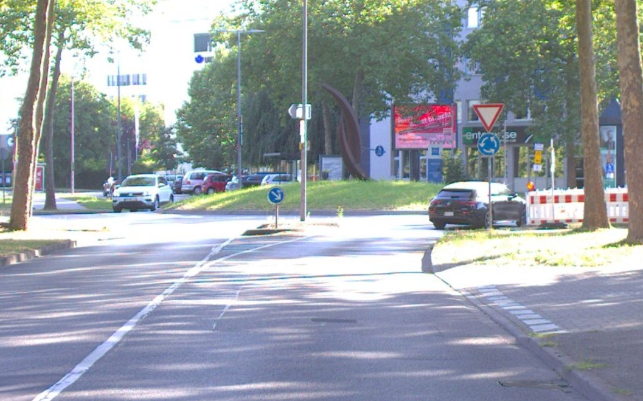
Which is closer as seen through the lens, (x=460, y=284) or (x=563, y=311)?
(x=563, y=311)

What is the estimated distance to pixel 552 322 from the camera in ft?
69.8

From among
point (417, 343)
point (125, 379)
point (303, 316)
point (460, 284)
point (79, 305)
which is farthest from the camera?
point (460, 284)

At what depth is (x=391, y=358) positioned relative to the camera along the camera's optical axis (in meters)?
17.8

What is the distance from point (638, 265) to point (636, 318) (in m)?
10.9

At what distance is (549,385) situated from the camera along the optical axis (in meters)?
16.0

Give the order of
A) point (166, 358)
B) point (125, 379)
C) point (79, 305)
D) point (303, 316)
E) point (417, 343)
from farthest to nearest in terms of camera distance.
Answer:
point (79, 305) > point (303, 316) > point (417, 343) > point (166, 358) > point (125, 379)

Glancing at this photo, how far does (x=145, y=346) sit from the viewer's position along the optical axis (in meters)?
18.1

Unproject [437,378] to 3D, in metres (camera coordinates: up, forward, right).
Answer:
(-1.36, 16.05, 0.89)

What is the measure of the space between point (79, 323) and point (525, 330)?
4465 millimetres

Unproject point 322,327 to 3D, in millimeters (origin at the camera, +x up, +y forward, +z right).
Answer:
(-1265, 20907, 13)

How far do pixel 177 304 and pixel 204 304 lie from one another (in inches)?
12.8

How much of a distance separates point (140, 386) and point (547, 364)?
4.15 m

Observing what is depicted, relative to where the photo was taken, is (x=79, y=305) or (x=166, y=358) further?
(x=79, y=305)

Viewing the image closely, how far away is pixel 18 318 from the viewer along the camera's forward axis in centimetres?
2179

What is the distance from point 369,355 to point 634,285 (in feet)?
33.9

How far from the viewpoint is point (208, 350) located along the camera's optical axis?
17940 mm

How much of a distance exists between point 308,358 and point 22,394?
12.6 ft

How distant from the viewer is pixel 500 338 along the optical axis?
19982 mm

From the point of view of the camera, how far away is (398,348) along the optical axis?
18572mm

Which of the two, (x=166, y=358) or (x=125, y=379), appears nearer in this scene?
(x=125, y=379)

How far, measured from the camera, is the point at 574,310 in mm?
23317

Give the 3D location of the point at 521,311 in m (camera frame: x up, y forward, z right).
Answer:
(-1.25, 23.55, 2.26)
